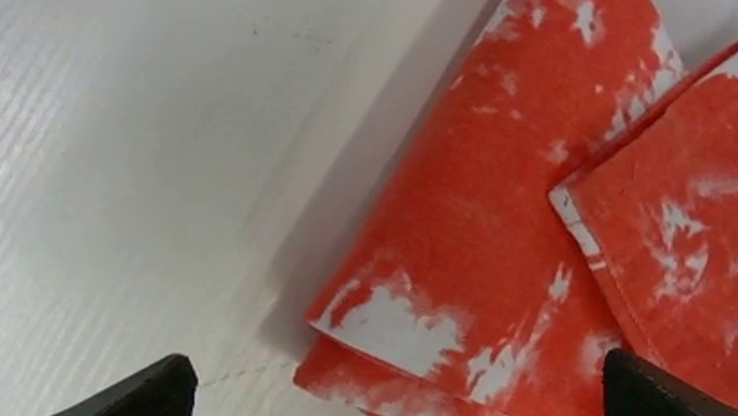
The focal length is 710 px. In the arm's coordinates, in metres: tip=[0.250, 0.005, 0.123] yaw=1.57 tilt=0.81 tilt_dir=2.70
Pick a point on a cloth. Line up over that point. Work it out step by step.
Cloth: at (591, 198)
Where the gripper would land: (263, 283)
Gap right in the picture ~ 0.104 m
Gap up in the picture ~ 0.030 m
Picture right, in the arm's axes = (cos(yaw), sin(yaw)) = (cos(1.57), sin(1.57)) = (0.001, 1.000)
Picture up, in the arm's axes = (-sin(yaw), cos(yaw)) = (-1.000, 0.001)
Move = gap right * picture right + gap up * picture up = 0.104 * (0.001, 1.000) + 0.030 * (-1.000, 0.001) = (-0.030, 0.104) m
Target = tip + move = (0.250, 0.005) + (-0.030, 0.104) = (0.220, 0.109) m
Distance to move = sqrt((-0.030)**2 + 0.104**2) = 0.108 m
Already lined up (within 0.02 m)? 0.108 >= 0.02, so no
